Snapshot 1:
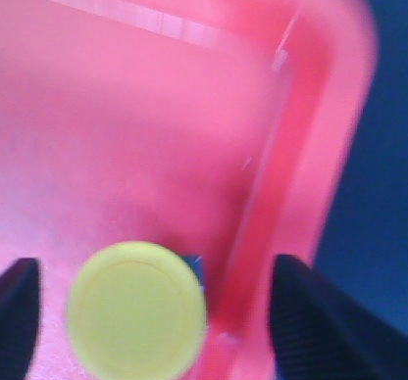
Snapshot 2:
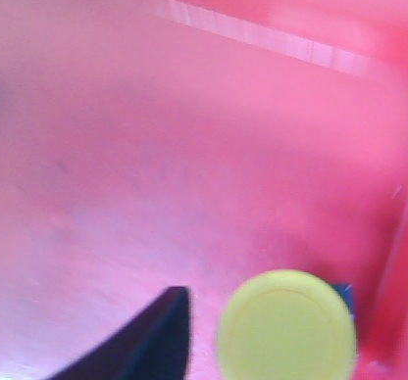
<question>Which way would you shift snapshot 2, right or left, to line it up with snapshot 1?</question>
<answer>Left.</answer>
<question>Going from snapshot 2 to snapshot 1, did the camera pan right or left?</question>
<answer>Right.</answer>
